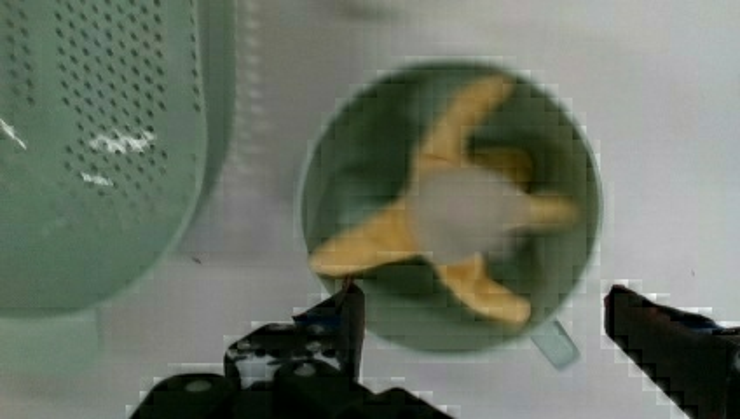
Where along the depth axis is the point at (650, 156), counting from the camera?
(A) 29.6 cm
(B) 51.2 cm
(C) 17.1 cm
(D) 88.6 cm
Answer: A
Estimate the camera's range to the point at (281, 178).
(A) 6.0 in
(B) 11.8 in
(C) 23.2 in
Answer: B
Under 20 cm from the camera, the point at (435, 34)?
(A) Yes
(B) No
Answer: B
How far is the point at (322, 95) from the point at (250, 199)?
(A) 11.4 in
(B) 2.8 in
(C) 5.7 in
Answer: B
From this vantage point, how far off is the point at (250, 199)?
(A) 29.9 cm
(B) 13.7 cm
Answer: A
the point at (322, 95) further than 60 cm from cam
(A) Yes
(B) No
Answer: B
